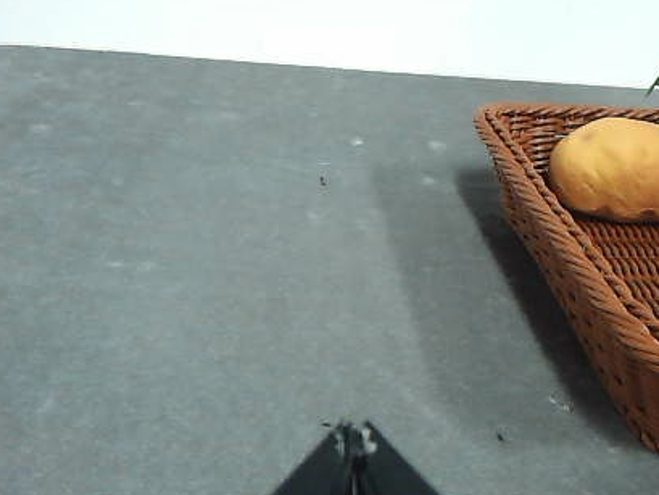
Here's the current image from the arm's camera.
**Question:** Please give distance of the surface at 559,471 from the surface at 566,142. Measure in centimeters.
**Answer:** 22.6 cm

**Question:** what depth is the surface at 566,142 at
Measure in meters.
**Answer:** 0.440 m

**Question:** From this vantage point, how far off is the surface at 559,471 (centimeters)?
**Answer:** 27.9 cm

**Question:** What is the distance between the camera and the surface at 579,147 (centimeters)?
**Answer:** 43.1 cm

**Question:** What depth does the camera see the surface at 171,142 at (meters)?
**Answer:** 0.537 m

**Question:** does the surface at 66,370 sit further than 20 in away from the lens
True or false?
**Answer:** false

